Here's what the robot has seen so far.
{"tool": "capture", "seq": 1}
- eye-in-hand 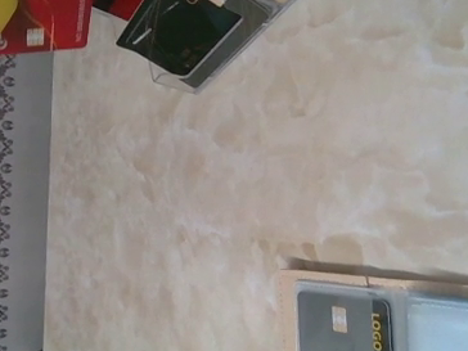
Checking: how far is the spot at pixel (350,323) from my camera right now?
220 millimeters

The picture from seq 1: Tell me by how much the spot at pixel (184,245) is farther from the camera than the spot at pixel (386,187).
143 millimeters

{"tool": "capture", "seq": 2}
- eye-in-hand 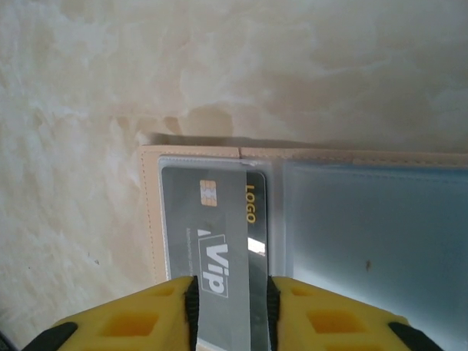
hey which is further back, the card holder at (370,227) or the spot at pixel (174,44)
the spot at pixel (174,44)

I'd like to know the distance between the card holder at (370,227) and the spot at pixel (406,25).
62 millimeters

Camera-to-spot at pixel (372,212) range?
97 millimeters

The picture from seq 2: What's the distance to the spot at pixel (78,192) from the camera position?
201 millimeters

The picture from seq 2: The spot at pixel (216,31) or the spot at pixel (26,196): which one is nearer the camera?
the spot at pixel (216,31)

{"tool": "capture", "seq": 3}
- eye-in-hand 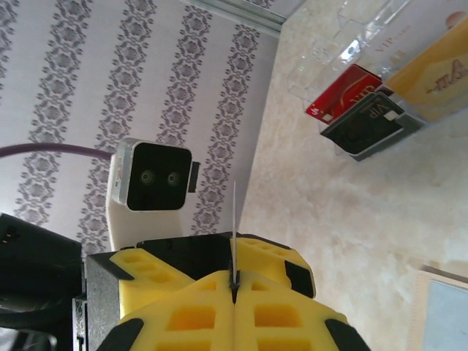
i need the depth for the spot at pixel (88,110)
661 millimeters

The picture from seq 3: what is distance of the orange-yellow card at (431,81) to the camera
239 millimeters

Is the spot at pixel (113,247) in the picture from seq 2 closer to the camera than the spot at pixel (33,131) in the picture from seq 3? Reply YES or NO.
YES

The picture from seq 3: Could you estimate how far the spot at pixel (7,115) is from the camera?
615 millimeters

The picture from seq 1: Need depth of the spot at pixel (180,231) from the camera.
361 millimeters

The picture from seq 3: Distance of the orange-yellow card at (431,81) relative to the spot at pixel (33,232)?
331 millimeters

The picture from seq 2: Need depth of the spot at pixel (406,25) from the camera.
88 millimeters

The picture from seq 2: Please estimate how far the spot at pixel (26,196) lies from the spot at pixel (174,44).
200 millimeters

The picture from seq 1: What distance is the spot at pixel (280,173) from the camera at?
271 millimeters

